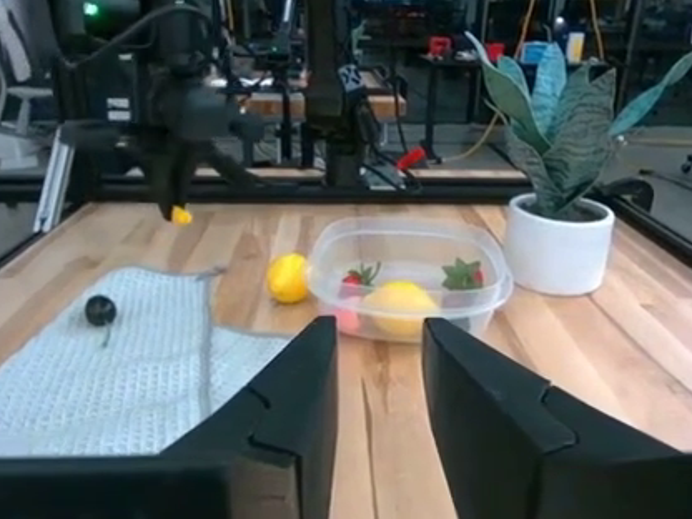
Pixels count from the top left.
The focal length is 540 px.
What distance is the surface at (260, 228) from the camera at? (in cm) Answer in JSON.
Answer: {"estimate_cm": 66}
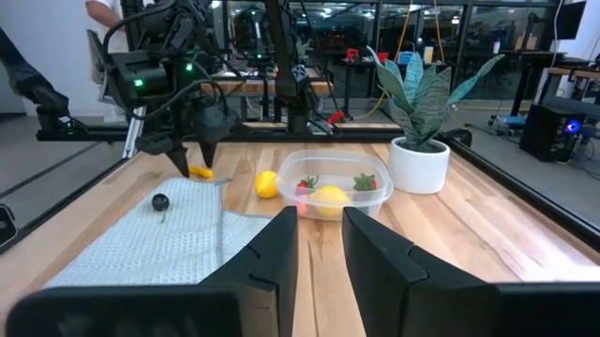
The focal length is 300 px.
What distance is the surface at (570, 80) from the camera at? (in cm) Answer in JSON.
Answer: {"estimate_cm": 316}
